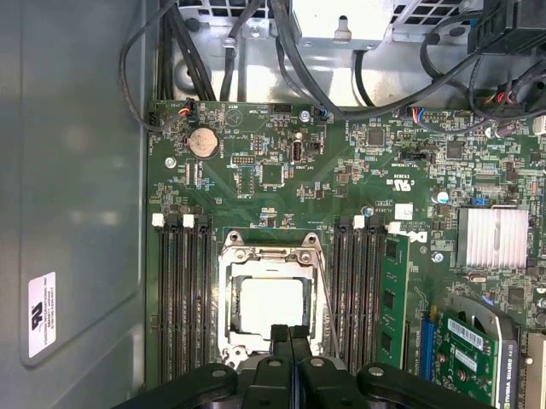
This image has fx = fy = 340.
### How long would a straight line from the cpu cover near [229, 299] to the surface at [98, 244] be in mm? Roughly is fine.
99

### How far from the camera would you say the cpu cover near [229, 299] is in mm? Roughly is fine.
240

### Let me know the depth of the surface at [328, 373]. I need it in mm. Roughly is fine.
106

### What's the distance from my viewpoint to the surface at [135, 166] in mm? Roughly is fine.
225

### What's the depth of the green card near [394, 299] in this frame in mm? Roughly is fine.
223

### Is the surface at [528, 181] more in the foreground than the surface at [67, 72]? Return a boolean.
false

